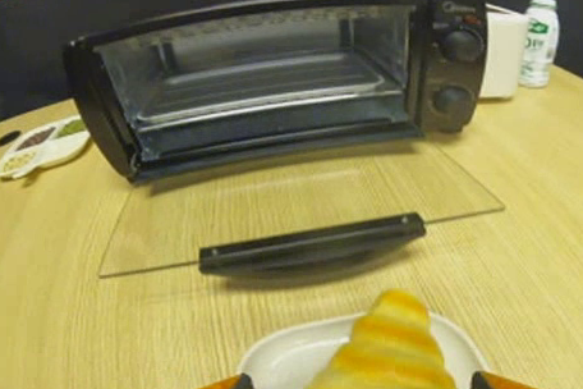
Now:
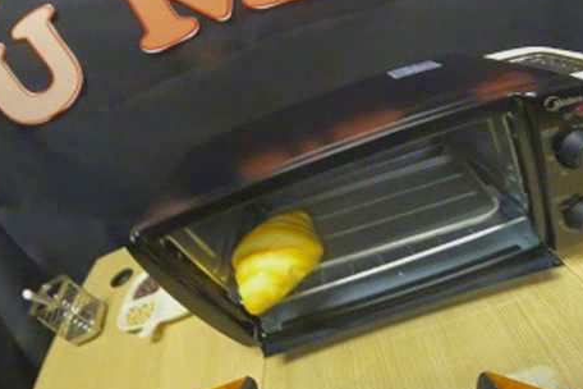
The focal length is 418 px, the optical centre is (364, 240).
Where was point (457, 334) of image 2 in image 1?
[317, 183]
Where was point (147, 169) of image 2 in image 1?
[61, 38]
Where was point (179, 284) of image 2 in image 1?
[88, 95]
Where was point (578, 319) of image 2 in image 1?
[430, 188]
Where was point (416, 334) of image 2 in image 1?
[281, 180]
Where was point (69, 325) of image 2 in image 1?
out of view
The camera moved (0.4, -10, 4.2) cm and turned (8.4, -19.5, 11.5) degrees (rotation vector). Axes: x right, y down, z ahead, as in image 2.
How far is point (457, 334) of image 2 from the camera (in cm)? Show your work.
Same point in image 1: (317, 183)
Lens distortion: too large to triangulate
Estimated depth ≈ 34.7 cm
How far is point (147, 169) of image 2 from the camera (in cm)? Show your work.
Same point in image 1: (61, 38)
Lens distortion: too large to triangulate
Estimated depth ≈ 89.6 cm
